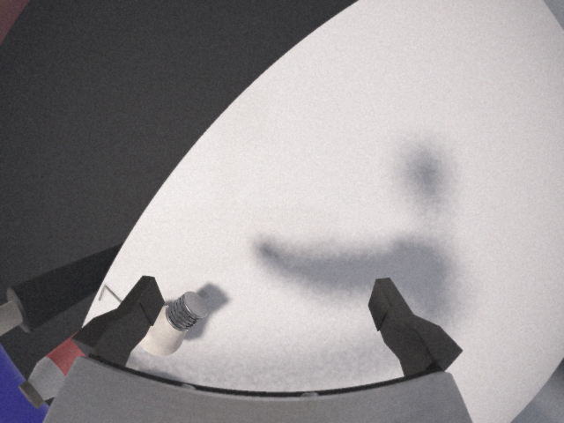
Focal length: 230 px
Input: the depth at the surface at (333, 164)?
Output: 17.7cm
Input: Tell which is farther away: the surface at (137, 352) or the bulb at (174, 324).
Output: the surface at (137, 352)
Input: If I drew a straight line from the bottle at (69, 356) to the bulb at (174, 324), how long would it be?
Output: 16.5cm
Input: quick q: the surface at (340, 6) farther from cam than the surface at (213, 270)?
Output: yep
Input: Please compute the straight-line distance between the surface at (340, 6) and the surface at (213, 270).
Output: 130.1cm
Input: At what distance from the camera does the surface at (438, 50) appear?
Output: 16.3cm
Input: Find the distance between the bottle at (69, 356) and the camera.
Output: 13.9cm
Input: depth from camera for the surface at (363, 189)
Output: 17.8cm
